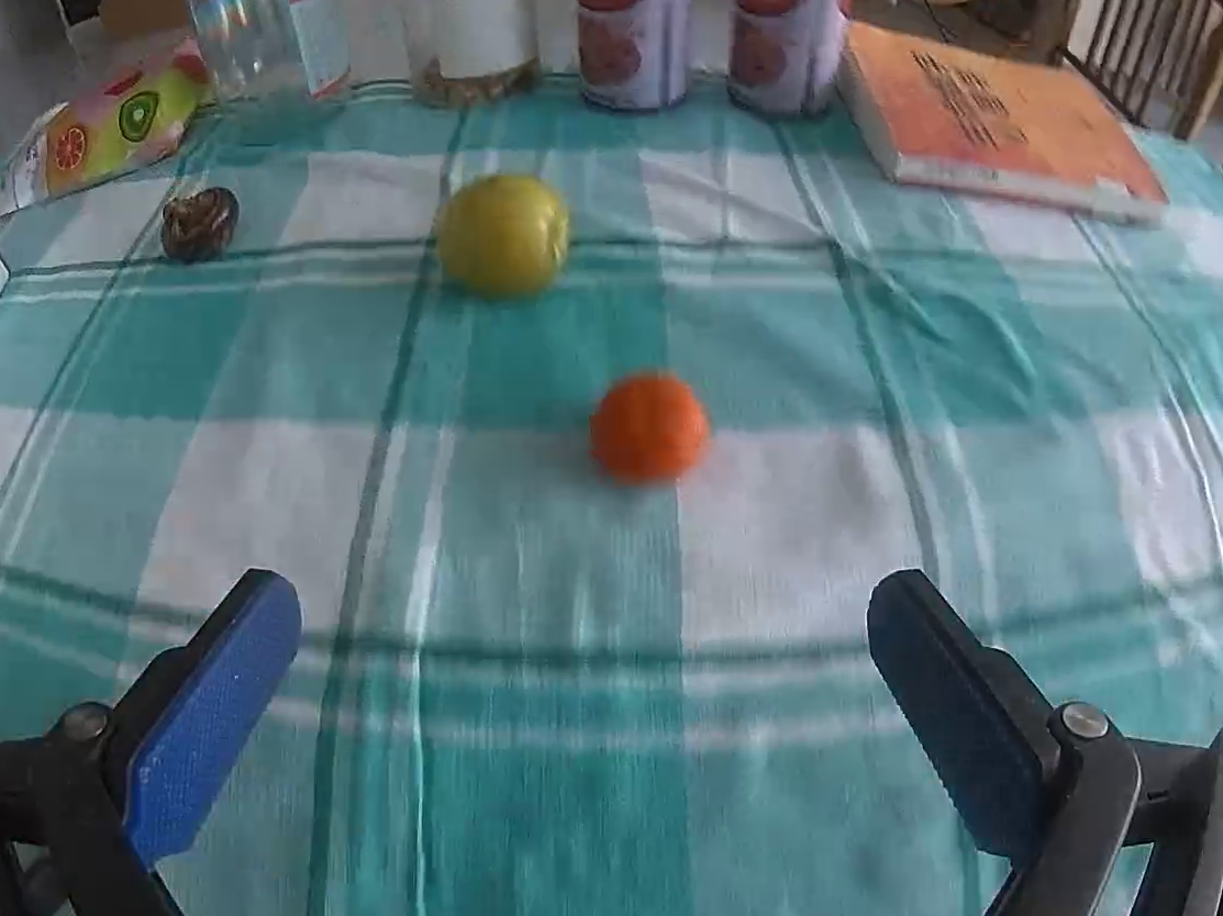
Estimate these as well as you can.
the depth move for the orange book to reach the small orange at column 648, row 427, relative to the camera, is closer
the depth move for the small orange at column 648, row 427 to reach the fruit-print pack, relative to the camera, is farther
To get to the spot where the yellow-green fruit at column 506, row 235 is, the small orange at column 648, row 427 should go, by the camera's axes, 4.7 centimetres left, 6.5 centimetres up and 4.0 centimetres forward.
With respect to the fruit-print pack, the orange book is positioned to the right in the frame.
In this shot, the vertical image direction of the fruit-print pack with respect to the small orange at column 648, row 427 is up.
